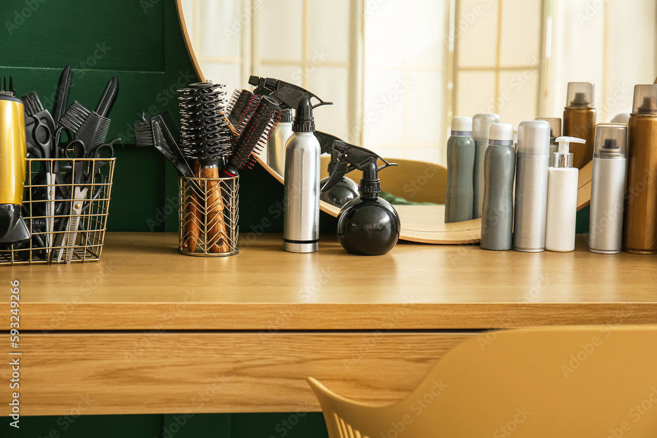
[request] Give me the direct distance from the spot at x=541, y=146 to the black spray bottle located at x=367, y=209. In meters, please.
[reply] 0.27 m
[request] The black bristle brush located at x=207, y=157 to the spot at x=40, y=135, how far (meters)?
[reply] 0.22 m
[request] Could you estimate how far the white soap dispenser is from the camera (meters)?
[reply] 1.32 m
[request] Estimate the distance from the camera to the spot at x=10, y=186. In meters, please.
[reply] 1.12 m
